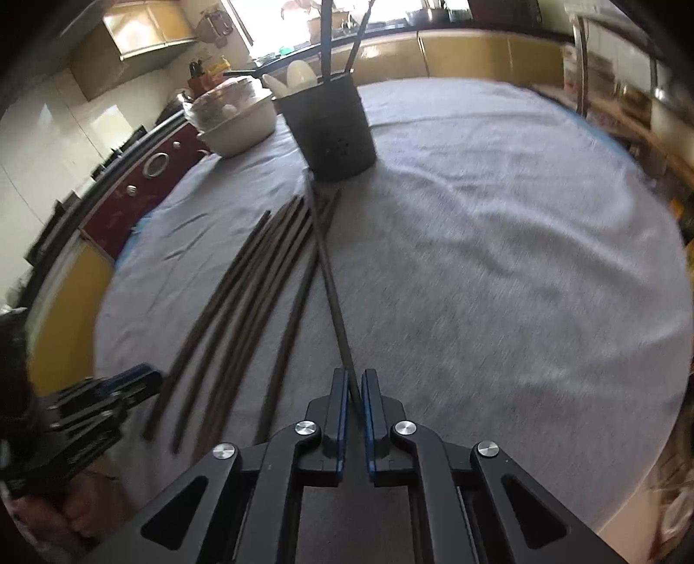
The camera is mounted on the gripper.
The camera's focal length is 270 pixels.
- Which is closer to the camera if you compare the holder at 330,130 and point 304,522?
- Point 304,522.
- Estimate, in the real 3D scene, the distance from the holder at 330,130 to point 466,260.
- 0.163 m.
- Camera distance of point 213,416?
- 0.146 m.
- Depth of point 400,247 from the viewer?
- 0.173 m.
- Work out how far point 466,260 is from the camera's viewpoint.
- 0.152 m.
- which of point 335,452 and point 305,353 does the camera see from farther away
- Point 305,353.
